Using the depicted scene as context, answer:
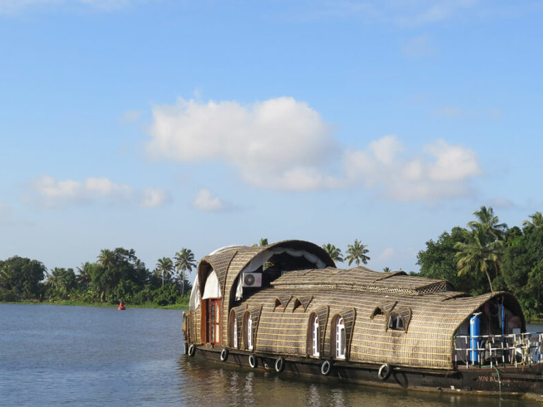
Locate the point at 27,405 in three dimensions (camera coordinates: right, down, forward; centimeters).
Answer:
(-833, 692, 2346)

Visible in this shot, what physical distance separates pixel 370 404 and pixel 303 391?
342 cm

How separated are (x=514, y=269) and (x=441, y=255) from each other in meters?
8.96

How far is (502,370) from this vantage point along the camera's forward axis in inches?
901

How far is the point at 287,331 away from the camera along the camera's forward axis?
2927 centimetres

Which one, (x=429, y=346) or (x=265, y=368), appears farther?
(x=265, y=368)

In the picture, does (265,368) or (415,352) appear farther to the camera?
(265,368)

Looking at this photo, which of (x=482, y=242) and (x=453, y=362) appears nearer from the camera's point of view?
(x=453, y=362)

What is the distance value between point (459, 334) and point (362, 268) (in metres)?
7.04

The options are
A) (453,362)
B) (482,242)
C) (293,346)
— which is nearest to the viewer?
(453,362)

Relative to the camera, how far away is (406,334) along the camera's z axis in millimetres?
24690

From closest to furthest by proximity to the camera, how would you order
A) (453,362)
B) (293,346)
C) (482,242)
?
(453,362) < (293,346) < (482,242)

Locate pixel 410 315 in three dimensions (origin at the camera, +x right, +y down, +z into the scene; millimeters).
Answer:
(4887, 3969, 24985)

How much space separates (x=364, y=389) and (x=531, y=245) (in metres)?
45.7

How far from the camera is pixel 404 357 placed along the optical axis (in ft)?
80.8

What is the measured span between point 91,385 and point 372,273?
40.8ft

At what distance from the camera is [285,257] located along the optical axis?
3566 centimetres

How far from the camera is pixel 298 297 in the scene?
29840 millimetres

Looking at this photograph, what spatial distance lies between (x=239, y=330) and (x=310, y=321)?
17.0 feet

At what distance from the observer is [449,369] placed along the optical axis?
23.5 metres

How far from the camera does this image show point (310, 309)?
2869 cm

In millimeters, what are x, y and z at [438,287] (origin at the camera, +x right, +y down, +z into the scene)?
(6327, 3195, 27009)

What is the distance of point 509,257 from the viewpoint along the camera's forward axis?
219 feet
